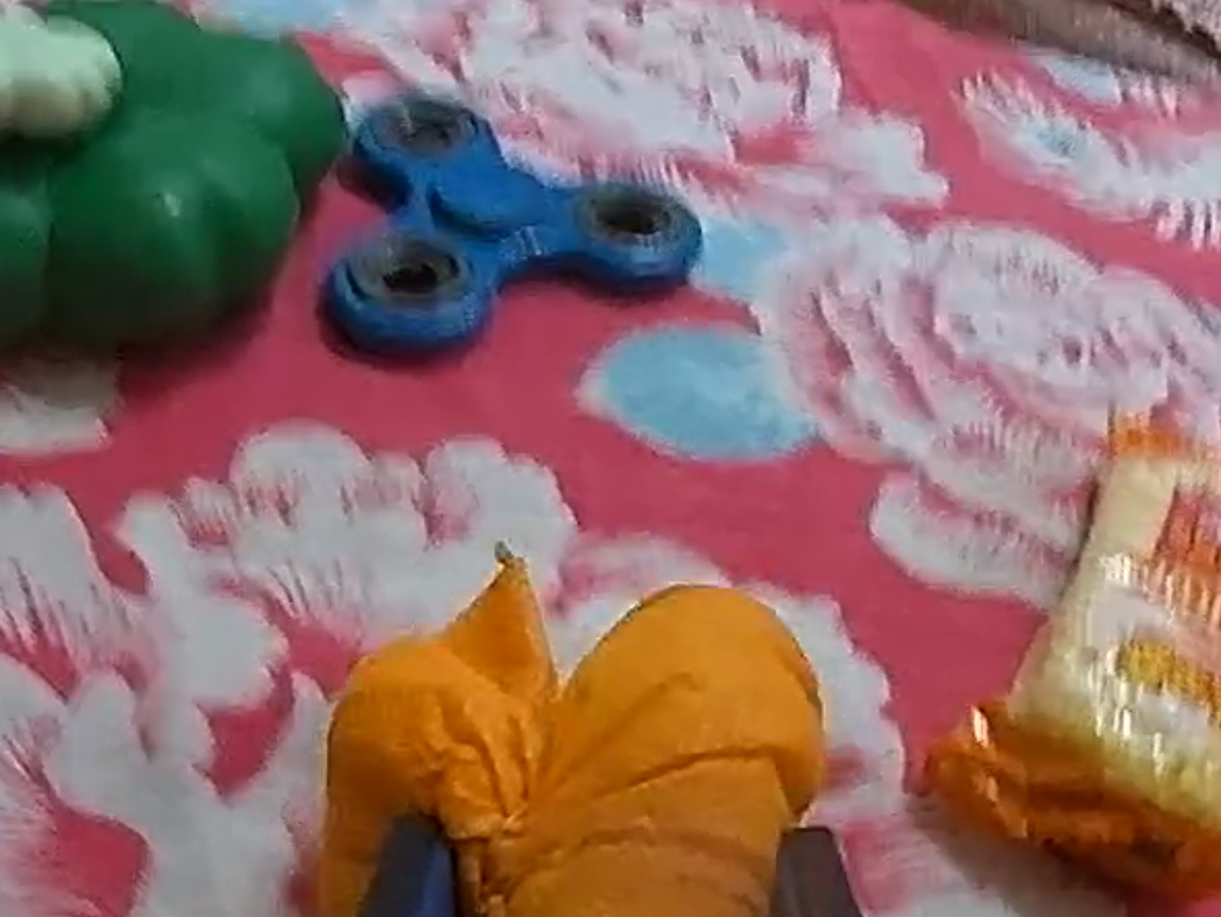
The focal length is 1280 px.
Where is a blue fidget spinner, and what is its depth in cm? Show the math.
Position in the image: (512, 253)
Edge pixels: (381, 219), (692, 271)
Span in pixels = √((692 - 381)² + (271 - 219)²) = 315 px
Physical span ≈ 5.7 cm
Depth = focal length × physical span / span in pixels = 1280 × 5.7 / 315 = 23.2 cm
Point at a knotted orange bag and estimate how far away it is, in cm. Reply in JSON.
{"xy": [615, 864], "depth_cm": 10.6}
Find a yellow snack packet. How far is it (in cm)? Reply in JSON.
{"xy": [1164, 667], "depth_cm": 16.6}
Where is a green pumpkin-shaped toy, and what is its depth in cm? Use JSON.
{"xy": [77, 181], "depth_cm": 18.1}
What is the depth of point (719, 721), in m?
0.116
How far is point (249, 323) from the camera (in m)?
0.205
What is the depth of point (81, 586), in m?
0.165
